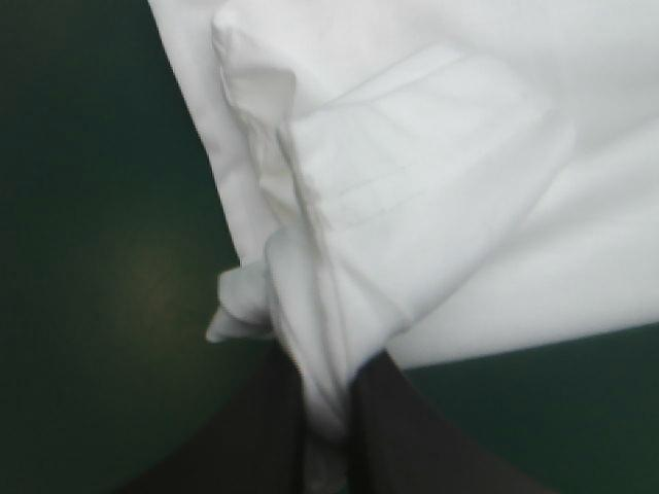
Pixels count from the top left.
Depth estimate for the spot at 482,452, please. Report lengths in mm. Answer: 68
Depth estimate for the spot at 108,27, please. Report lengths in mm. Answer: 191
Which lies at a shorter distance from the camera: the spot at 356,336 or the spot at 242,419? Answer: spot at 242,419
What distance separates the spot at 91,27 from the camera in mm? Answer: 191
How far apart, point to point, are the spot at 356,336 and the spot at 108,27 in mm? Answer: 156
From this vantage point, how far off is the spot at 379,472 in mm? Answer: 62
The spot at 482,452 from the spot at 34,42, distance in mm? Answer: 205
